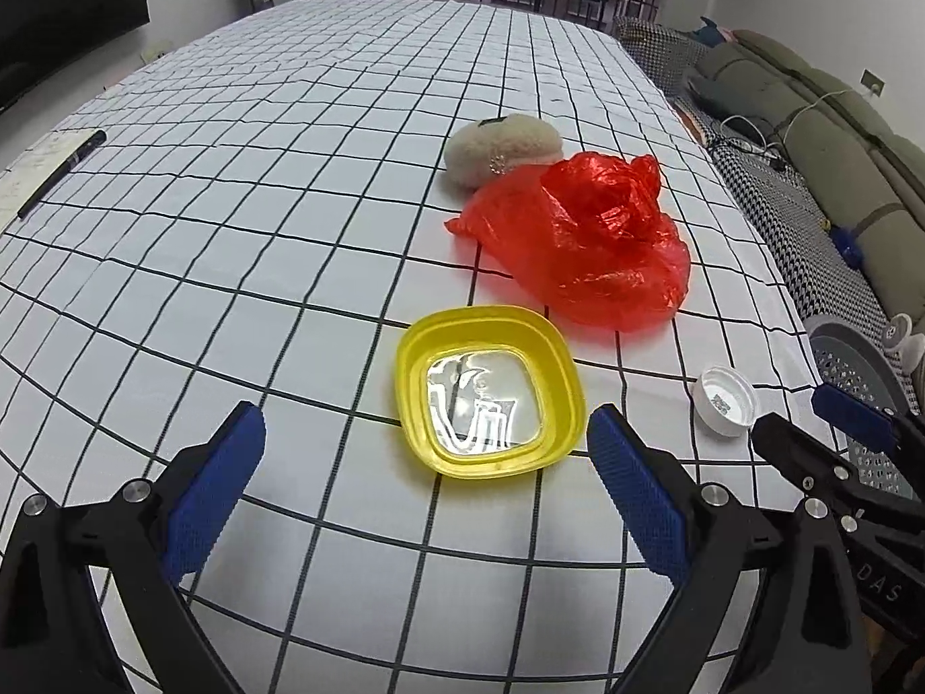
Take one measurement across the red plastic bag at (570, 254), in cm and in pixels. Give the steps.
Real size ≈ 7.5 cm
Edge pixels: (551, 165), (586, 324)
Apparent size = √((586 − 551)² + (324 − 165)²) = 163 px
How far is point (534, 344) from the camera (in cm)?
17.6
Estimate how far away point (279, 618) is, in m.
0.103
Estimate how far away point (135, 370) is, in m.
0.162
